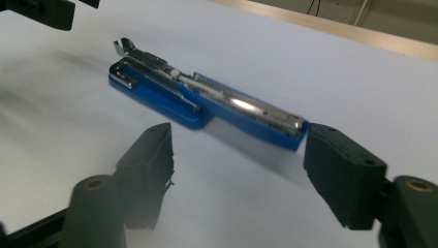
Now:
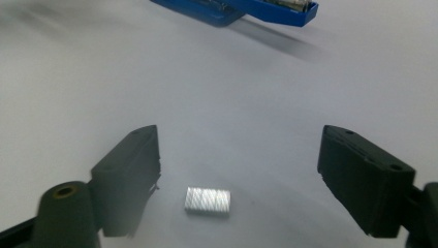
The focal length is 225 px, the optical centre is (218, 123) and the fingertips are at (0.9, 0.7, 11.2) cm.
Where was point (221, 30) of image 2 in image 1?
[196, 133]
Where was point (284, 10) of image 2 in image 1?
[277, 134]
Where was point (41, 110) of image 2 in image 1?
out of view
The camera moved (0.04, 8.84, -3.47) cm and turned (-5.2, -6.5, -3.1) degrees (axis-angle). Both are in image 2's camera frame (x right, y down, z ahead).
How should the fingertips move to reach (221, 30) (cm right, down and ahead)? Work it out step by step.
Match in image 1: (196, 133)
Lens distortion: small
With the camera's turn undone = (196, 133) rotated by (5.2, 6.5, 3.1) degrees = (222, 112)
Parallax in y = 112 - 30 = 82 px
Pixels from centre = 112 - 123 = -11 px
Depth = (focal length · move down - pixels from centre · move ahead) / parallax = (225 · 8.84 - (-11) · (-3.47)) / 82 = (1989 - 38.17) / 82 = 1950.83 / 82 = 23.8 cm
Right of the camera = (x - centre x) · depth / focal length = (221 - 218) · 23.8 / 225 = 0.3 cm
Down from the camera = (y - centre y) · depth / focal length = (30 - 123) · 23.8 / 225 = -9.8 cm
From the fingertips = (right, down, depth) - fingertips = (0.3, -9.8, 23.8) - (0.9, 0.7, 11.2) = (-0.6, -10.5, 12.6) cm
Would the fingertips close on that exact spot? no
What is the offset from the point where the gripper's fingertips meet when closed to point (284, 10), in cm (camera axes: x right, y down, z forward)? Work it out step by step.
Match in image 1: (277, 134)
Lens distortion: small
With the camera's turn undone = (277, 134) rotated by (5.2, 6.5, 3.1) degrees = (305, 118)
Parallax in y = 118 - 10 = 108 px
Pixels from centre = 118 - 123 = -5 px
Depth = (focal length · move down - pixels from centre · move ahead) / parallax = (225 · 8.84 - (-5) · (-3.47)) / 108 = (1989 - 17.35) / 108 = 1971.65 / 108 = 18.3 cm
Right of the camera = (x - centre x) · depth / focal length = (284 - 218) · 18.3 / 225 = 5.4 cm
Down from the camera = (y - centre y) · depth / focal length = (10 - 123) · 18.3 / 225 = -9.2 cm
From the fingertips = (right, down, depth) - fingertips = (5.4, -9.2, 18.3) - (0.9, 0.7, 11.2) = (4.5, -9.9, 7.1) cm
Would the fingertips close on that exact spot? no
